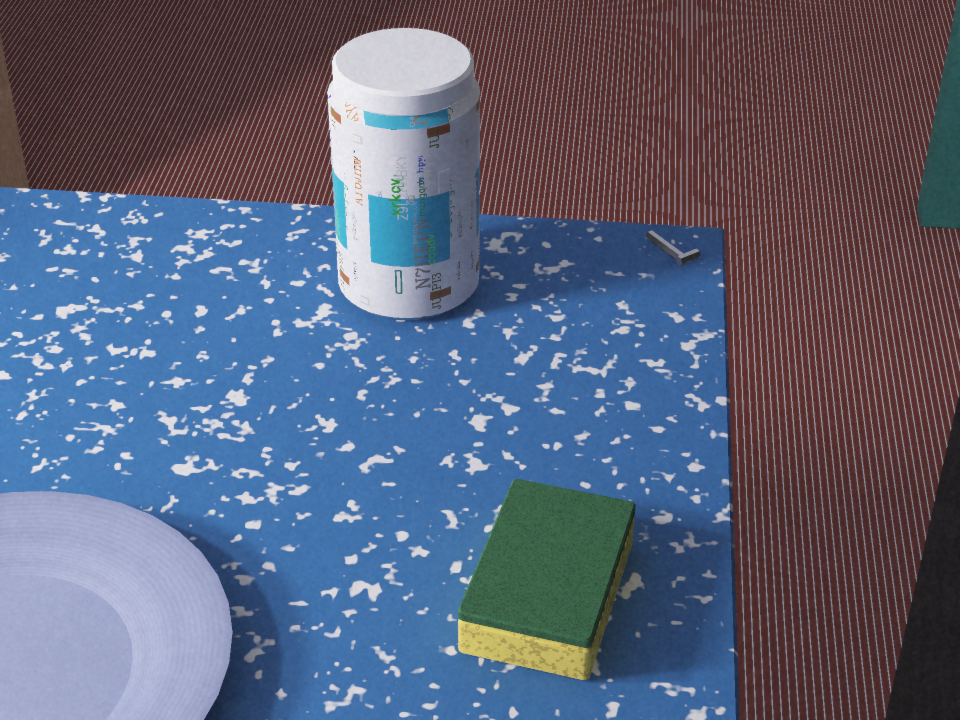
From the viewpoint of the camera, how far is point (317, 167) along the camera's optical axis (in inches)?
107.05

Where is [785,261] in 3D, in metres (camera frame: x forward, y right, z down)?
(2.513, 0.455, -0.147)

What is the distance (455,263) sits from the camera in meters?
0.965

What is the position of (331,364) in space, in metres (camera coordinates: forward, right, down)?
(0.950, -0.084, 0.003)

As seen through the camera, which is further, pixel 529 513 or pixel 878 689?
pixel 878 689

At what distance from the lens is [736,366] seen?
2310 millimetres

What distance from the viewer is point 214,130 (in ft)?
9.224

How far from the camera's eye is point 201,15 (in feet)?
10.328

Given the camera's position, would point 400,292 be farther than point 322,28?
No

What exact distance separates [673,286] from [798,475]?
46.18 inches

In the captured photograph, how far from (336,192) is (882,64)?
2245 millimetres

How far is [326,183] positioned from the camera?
2681mm

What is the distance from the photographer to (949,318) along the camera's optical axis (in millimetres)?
2401

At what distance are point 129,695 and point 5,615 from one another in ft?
0.272

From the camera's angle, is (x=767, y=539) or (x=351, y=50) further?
(x=767, y=539)

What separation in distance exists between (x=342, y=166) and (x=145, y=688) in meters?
0.320

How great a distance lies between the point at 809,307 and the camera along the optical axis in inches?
95.28
